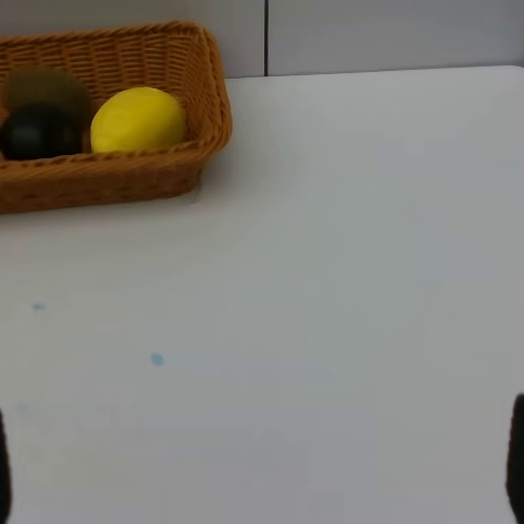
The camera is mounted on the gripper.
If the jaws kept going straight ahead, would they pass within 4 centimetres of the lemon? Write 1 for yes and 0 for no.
0
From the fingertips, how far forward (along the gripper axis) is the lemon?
Something like 42.2 centimetres.
